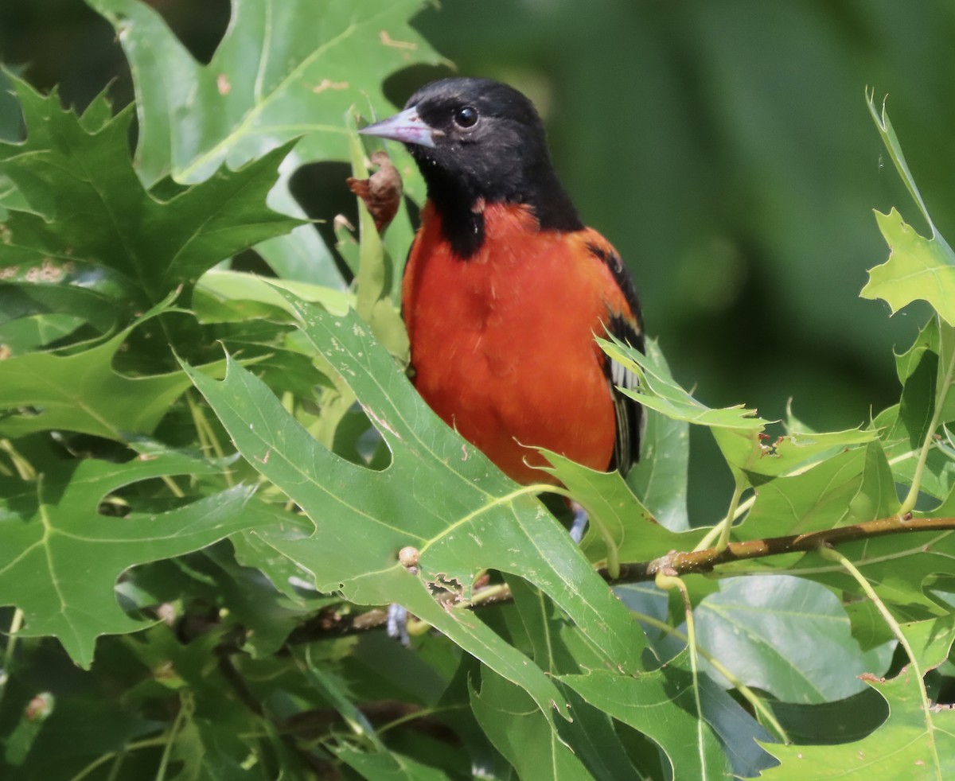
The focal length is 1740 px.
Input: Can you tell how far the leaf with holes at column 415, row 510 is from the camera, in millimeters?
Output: 338 mm.
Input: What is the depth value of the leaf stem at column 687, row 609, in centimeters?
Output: 35.2 cm.
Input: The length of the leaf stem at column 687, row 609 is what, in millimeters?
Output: 43 mm.
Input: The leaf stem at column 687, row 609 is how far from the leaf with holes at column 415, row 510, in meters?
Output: 0.060 m.
